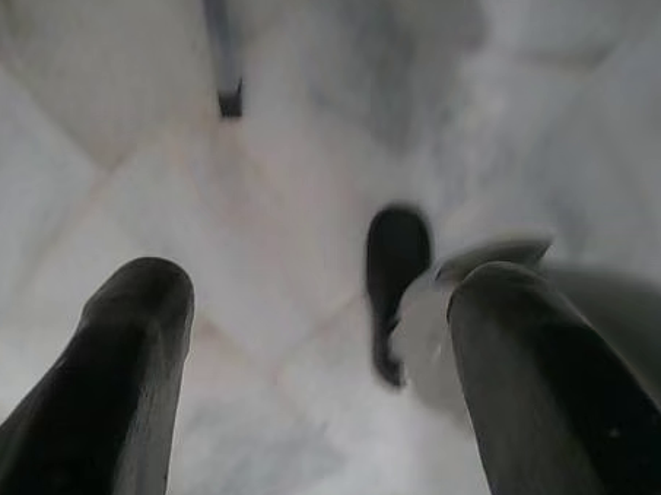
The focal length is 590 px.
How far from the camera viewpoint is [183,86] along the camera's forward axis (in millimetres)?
588

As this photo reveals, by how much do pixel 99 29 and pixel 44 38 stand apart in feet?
0.19

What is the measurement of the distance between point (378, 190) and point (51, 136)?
0.34 m

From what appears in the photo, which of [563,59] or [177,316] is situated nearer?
[177,316]

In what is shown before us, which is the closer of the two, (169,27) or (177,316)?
(177,316)

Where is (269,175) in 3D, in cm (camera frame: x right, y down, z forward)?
(-6.1, -7.1, 60.2)

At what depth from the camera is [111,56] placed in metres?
0.58

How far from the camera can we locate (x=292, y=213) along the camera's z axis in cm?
60.7

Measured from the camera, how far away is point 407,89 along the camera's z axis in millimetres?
604

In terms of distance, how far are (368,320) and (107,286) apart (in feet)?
1.78

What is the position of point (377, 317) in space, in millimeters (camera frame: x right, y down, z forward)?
(49, 74, 617)

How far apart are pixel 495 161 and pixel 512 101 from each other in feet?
0.20

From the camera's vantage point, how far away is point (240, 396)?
0.62 meters

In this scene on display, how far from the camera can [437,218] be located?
618 mm

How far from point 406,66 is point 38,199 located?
39.5 cm

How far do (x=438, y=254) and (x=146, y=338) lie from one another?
0.56m

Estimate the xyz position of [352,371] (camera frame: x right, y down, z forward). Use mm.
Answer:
(24, 131, 622)

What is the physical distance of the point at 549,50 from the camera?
607mm

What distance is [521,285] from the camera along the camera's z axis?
93 mm

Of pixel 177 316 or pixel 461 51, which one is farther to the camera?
pixel 461 51

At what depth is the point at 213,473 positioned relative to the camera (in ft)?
2.05
